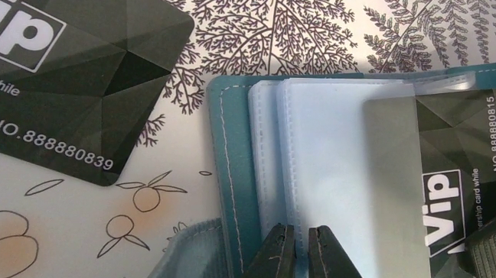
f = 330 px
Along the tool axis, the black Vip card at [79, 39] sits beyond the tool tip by 14 mm.
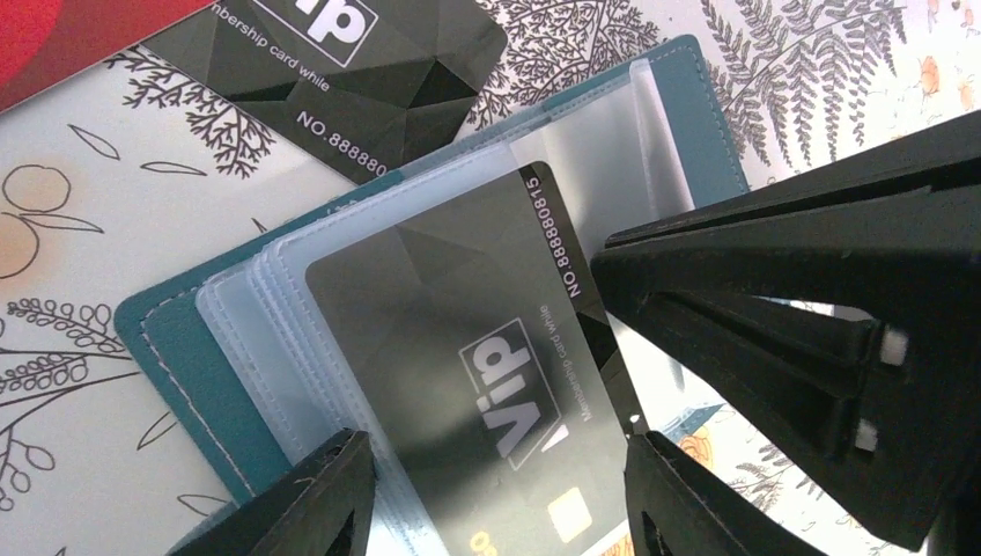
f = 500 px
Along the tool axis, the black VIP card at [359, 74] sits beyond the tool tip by 42 mm.
